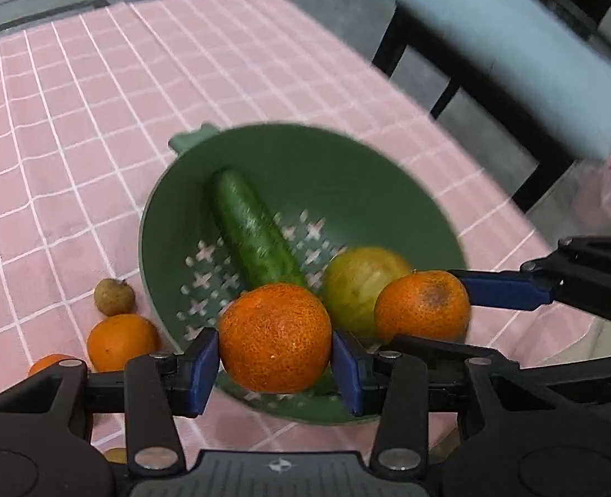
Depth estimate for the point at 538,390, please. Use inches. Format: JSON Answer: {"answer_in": 3.0}
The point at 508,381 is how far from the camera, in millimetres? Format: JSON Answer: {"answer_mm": 86}
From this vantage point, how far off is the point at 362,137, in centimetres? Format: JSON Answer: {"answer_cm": 42.2}
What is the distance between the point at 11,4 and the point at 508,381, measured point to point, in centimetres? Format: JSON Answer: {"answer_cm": 177.3}
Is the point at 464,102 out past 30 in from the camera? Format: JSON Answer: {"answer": true}
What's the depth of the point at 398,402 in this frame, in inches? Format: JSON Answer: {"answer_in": 3.1}
